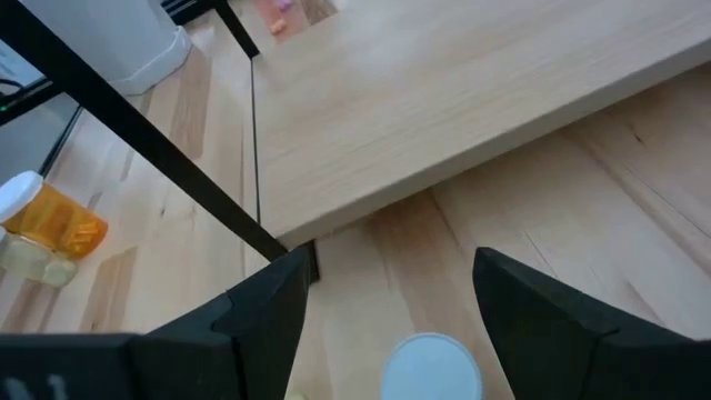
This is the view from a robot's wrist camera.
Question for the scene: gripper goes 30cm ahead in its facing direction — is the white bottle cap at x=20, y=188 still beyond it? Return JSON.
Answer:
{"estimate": false}
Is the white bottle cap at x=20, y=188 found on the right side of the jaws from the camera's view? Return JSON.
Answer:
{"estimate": false}
